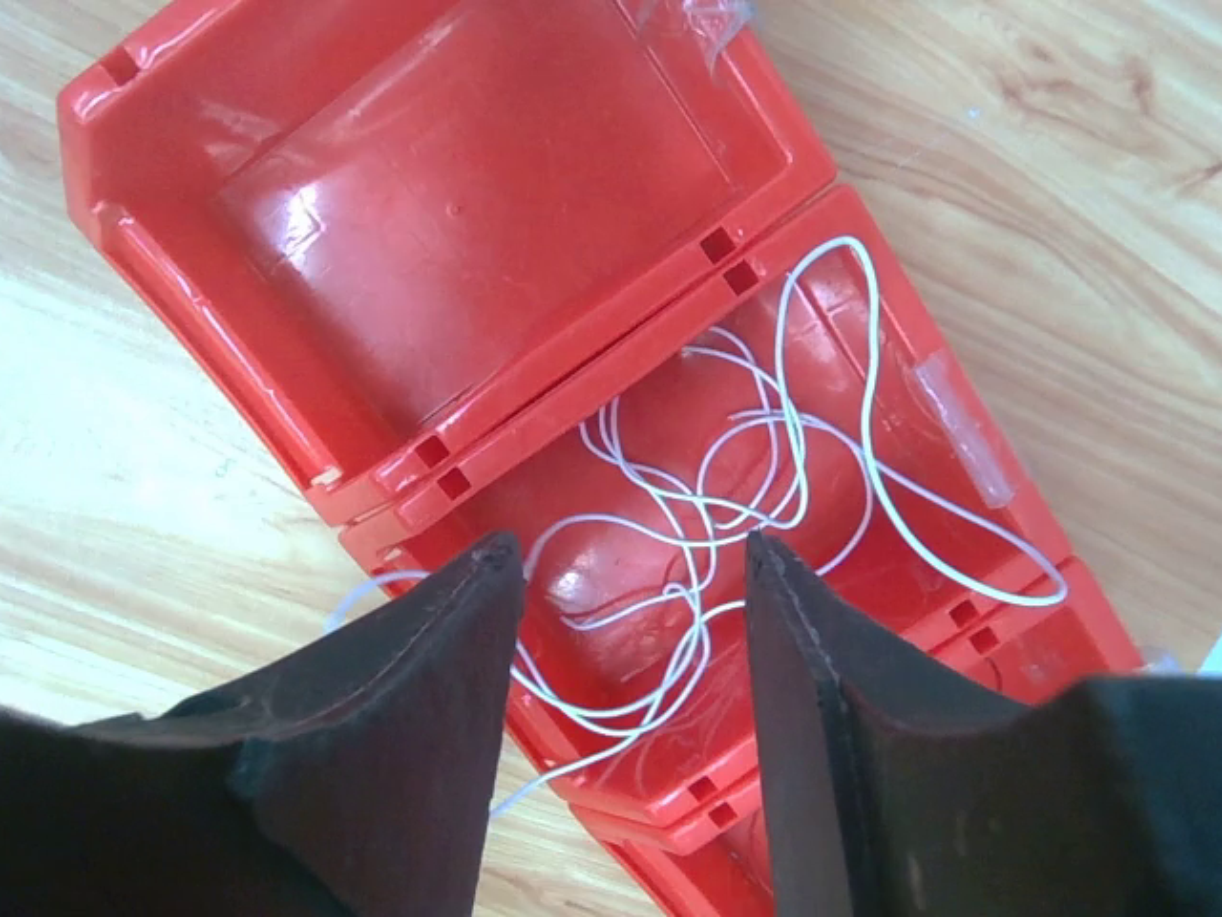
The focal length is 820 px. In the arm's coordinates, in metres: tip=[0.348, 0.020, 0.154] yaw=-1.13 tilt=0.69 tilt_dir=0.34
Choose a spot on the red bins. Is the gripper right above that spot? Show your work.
Red bins: pixel (430, 211)
Spot straight below the gripper: (611, 430)
Gap right in the image ~ -0.058 m
Gap up in the image ~ 0.074 m
Image right, in the arm's axes = (cos(yaw), sin(yaw)) = (cos(-1.13), sin(-1.13)) = (0.427, -0.904)
Image up, in the arm's axes = (-sin(yaw), cos(yaw)) = (0.904, 0.427)
Move = gap right * image right + gap up * image up = -0.058 * (0.427, -0.904) + 0.074 * (0.904, 0.427) = (0.042, 0.084) m
Goal = tip + move = (0.348, 0.020) + (0.042, 0.084) = (0.390, 0.104) m
Distance to move = sqrt(0.042**2 + 0.084**2) = 0.094 m
Lined up (within 0.02 m)? 0.094 >= 0.02, so no
